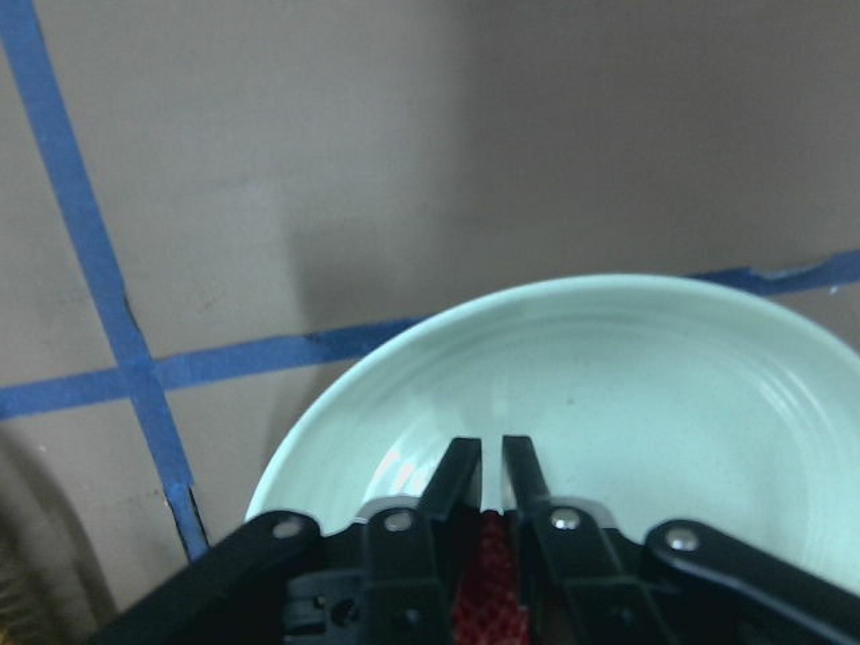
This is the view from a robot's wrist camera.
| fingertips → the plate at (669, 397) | 6 centimeters. |
